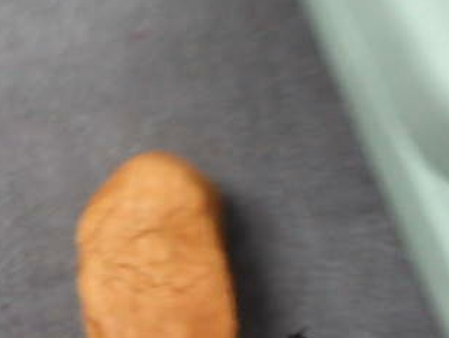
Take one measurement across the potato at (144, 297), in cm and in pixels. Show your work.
Physical span ≈ 4.9 cm
Endpoints: (79, 306), (233, 285)
Span in the image = sqrt((233 - 79)^2 + (306 - 285)^2) = 155 px
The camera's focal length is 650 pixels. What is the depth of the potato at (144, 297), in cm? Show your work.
Distance = focal length * physical span / span in the image = 650 * 4.9 / 155 = 20.5 cm
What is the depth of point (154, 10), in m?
0.28
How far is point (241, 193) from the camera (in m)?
0.25
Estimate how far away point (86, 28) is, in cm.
27.9
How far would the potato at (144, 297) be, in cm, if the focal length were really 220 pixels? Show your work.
Distance = focal length * physical span / span in the image = 220 * 4.9 / 155 = 7.0 cm
